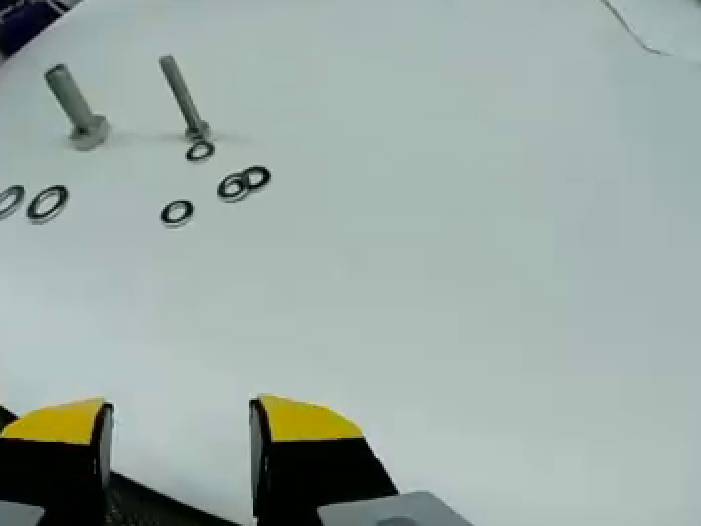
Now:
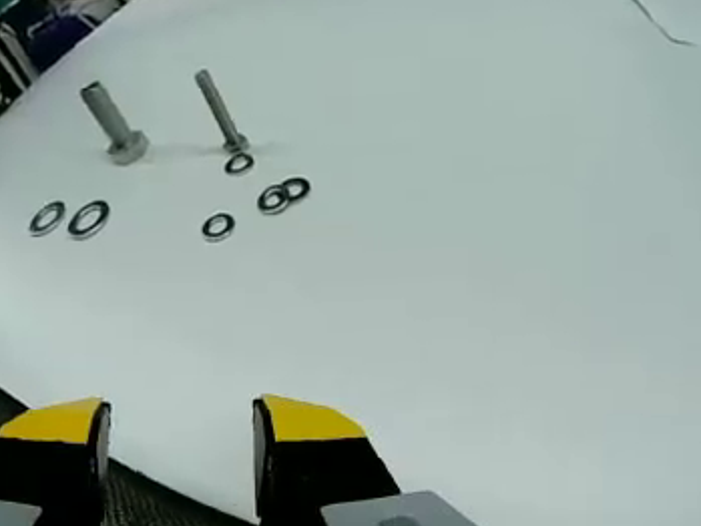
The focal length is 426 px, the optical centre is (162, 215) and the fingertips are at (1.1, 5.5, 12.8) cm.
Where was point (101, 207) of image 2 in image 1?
[60, 192]
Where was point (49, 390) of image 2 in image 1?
[7, 378]
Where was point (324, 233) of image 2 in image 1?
[287, 224]
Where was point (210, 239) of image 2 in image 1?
[169, 225]
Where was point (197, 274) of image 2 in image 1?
[157, 262]
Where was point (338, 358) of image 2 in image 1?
[303, 351]
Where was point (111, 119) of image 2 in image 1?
[74, 104]
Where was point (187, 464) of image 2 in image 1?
[172, 463]
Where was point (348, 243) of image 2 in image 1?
[311, 235]
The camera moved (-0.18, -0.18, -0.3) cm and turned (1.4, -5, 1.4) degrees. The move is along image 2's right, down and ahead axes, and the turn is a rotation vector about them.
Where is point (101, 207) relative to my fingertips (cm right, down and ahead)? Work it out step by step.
Same point in image 1: (60, 192)
Lens distortion: small
Without the rotation = (60, 192) rotated by (-1.4, 5, -1.4) degrees = (98, 205)
Disparity in x = 98 - 101 = -3 px, too small to triangulate
Depth by eye: about 30.9 cm
Right of the camera = (x - centre x) * depth / focal length = (101 - 162) * 30.9 / 426 = -4.4 cm
Down from the camera = (y - centre y) * depth / focal length = (207 - 215) * 30.9 / 426 = -0.6 cm
From the fingertips = (right, down, depth) - fingertips = (-4.4, -0.6, 30.9) - (1.1, 5.5, 12.8) = (-5.5, -6.1, 18.1) cm
If I closed now, would that point be between the fingertips? no
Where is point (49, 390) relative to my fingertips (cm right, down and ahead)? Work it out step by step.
Same point in image 1: (7, 378)
Lens distortion: too large to triangulate
Depth by eye: about 21.0 cm
Right of the camera: about -6.1 cm
Down from the camera: about 9.4 cm
From the fingertips = (right, down, depth) - fingertips = (-6.1, 9.4, 21.0) - (1.1, 5.5, 12.8) = (-7.2, 3.9, 8.2) cm
If I closed now, would that point be between the fingertips? no
